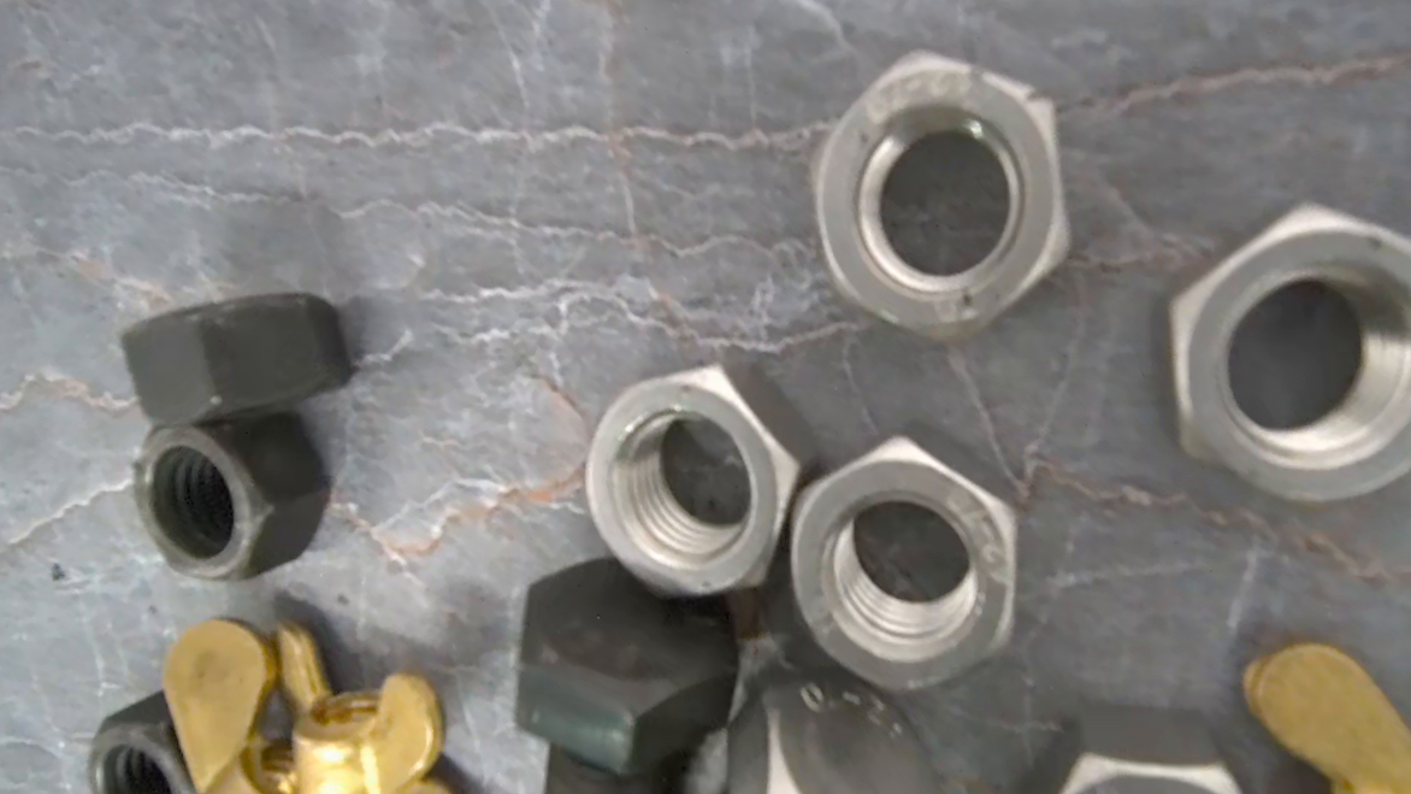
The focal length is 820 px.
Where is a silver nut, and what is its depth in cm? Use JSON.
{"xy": [932, 93], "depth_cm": 7.7}
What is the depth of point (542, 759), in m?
0.118
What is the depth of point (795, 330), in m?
0.096
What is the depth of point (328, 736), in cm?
11.1
